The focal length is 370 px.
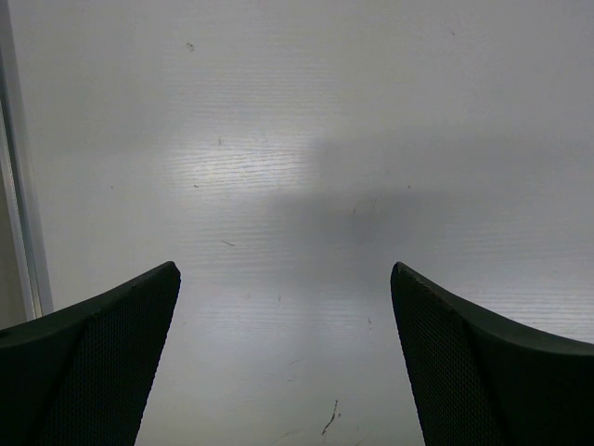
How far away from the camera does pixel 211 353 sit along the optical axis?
1.125ft

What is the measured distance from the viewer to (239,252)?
1.069ft

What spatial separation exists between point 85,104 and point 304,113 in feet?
0.62

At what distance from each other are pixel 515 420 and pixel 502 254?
0.934 ft

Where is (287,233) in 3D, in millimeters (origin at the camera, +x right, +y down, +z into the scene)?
(-9, 6, 321)

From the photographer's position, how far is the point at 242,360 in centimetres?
34.2

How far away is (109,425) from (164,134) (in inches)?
10.38

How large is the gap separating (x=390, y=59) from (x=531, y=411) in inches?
11.39

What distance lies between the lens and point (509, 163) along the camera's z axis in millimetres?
302

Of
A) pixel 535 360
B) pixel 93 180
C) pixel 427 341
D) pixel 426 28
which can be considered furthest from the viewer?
pixel 93 180

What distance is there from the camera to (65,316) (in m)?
0.09

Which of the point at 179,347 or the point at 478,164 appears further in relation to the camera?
the point at 179,347

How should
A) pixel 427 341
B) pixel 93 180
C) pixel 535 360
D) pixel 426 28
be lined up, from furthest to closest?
pixel 93 180 > pixel 426 28 > pixel 427 341 > pixel 535 360

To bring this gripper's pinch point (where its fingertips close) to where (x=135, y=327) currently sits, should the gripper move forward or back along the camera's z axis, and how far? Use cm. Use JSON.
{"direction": "back", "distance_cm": 4.1}

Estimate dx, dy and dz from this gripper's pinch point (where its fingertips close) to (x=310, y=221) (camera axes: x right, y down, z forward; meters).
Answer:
(0.018, -0.021, 0.169)

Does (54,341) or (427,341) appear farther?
(427,341)

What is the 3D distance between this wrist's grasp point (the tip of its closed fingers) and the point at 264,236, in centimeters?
17.5

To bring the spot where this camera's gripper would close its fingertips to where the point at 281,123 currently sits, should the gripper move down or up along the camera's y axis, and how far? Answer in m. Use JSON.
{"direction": "up", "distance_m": 0.103}

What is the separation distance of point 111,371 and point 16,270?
33.1 cm

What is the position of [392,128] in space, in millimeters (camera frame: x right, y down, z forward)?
(79, -81, 303)

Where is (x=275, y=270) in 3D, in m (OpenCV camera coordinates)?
(-0.020, 0.040, 0.327)

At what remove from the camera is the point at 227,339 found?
340mm

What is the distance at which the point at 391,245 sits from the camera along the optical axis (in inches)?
12.51

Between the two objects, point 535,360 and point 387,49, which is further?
point 387,49

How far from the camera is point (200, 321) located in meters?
0.34

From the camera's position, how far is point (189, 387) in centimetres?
35.0

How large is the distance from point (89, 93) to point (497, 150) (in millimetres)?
349
